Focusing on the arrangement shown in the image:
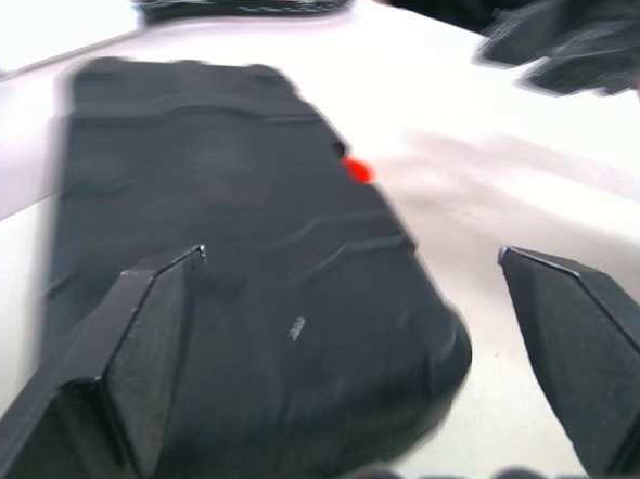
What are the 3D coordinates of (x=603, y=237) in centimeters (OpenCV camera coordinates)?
(19.0, -0.1, 28.7)

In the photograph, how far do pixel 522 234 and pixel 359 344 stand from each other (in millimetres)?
183

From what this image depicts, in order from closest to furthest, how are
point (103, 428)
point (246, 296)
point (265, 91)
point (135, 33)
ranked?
point (103, 428)
point (246, 296)
point (265, 91)
point (135, 33)

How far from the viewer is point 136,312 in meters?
0.069

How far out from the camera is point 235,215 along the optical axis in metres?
0.167

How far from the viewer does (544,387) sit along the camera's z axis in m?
0.084

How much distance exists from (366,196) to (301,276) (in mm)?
70

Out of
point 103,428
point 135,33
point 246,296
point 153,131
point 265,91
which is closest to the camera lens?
point 103,428

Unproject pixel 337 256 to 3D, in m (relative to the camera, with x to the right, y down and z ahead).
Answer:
(0.007, 0.006, 0.167)

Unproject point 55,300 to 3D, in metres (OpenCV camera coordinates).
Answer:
(-0.087, 0.020, 0.140)

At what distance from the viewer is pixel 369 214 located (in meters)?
0.195

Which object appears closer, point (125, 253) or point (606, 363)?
point (606, 363)

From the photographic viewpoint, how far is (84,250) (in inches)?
6.02

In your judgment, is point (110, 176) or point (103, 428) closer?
point (103, 428)

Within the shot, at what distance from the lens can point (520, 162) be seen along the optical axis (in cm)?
34.7

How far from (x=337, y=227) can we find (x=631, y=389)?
0.125 m

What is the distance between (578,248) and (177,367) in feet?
0.900

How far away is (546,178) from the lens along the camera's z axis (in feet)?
1.094

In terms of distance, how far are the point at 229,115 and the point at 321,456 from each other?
0.175m

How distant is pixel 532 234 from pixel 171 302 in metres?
0.262

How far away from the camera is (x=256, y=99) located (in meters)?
0.257

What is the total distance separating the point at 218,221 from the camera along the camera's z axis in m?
0.163

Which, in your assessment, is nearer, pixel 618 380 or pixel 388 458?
pixel 618 380
